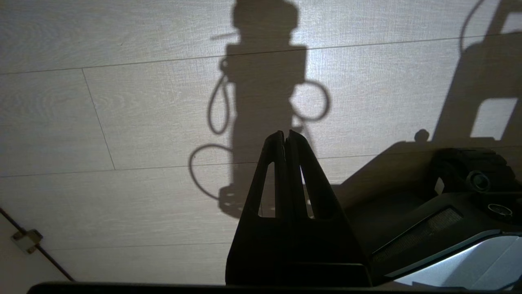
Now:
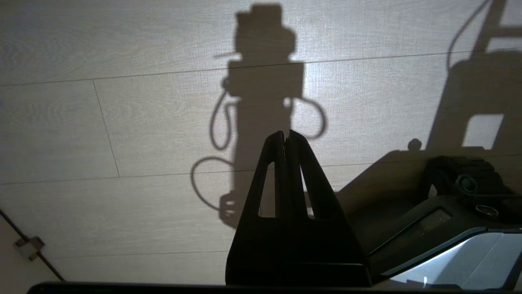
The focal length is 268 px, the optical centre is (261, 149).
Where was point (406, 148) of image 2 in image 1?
[412, 139]
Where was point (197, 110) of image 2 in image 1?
[194, 101]
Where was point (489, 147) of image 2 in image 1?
[499, 137]
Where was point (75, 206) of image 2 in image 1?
[71, 199]
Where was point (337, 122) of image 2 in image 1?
[340, 112]
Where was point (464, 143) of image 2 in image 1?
[473, 134]
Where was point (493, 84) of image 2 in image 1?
[508, 71]
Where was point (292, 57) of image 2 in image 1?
[294, 42]
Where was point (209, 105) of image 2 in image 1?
[206, 95]
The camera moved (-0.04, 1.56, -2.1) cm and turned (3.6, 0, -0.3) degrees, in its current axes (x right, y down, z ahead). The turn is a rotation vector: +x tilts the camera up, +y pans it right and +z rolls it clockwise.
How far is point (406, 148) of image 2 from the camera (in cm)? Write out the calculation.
In image 1: (412, 139)
Lens distortion: small
With the camera's turn undone = (412, 139) rotated by (-3.6, 0, 0.3) degrees = (412, 157)
Disparity in y = 157 − 148 = 9 px, too small to triangulate
Estimated depth ≈ 50.3 cm
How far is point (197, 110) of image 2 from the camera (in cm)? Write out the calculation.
In image 1: (194, 101)
Lens distortion: small
With the camera's turn undone = (194, 101) rotated by (-3.6, 0, 0.3) degrees = (195, 118)
Disparity in y = 118 − 110 = 8 px, too small to triangulate
Estimated depth ≈ 49.0 cm
